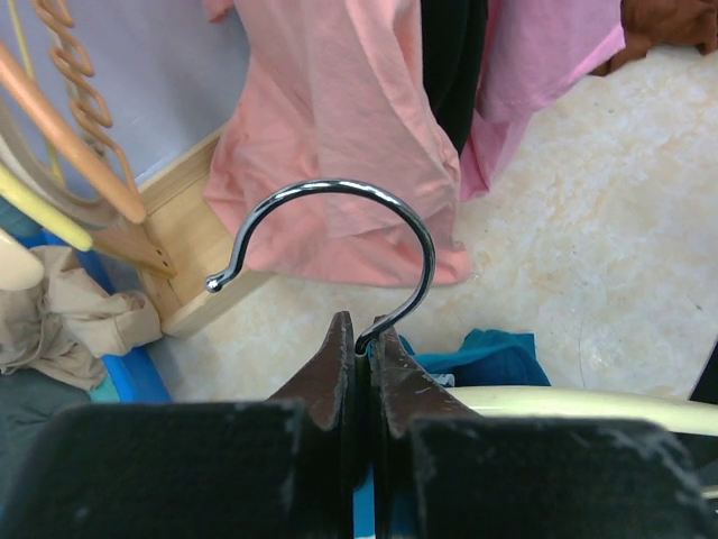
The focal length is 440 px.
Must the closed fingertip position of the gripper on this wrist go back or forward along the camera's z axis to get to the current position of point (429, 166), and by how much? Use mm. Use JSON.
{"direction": "forward", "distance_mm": 121}

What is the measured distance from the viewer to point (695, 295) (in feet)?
1.61

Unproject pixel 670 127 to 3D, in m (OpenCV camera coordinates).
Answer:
(0.396, -0.185, 0.562)

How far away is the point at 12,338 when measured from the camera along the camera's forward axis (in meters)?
0.50

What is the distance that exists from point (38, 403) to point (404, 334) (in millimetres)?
489

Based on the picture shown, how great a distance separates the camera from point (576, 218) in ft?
1.81

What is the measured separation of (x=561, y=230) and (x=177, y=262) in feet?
1.79

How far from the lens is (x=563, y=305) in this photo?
521 mm

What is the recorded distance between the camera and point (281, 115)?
2.021ft

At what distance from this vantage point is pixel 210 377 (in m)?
0.59

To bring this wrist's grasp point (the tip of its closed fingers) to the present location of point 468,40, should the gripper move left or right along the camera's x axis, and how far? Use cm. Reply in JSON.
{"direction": "right", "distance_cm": 6.8}

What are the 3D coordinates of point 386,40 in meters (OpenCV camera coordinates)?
(0.010, -0.107, 0.204)

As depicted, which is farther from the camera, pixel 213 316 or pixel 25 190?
pixel 213 316

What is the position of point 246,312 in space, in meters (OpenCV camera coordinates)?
(-0.166, 0.059, 0.614)

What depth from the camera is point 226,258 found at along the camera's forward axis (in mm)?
643

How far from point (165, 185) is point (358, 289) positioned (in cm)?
35.4

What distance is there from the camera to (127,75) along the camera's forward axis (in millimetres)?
610

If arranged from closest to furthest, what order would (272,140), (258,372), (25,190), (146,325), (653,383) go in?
(25,190)
(653,383)
(146,325)
(258,372)
(272,140)

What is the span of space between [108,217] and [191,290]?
16.40 inches

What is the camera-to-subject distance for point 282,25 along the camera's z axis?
40.6 centimetres

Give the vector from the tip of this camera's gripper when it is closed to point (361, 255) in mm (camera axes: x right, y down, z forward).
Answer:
(-5, -38, 418)

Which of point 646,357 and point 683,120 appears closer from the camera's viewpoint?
point 646,357

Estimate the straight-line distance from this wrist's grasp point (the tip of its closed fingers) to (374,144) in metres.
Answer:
0.15

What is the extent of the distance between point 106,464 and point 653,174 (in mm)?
656

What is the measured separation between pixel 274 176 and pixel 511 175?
0.32 m

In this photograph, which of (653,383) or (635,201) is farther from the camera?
(635,201)

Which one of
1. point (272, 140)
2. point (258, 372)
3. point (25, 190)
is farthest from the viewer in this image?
point (272, 140)
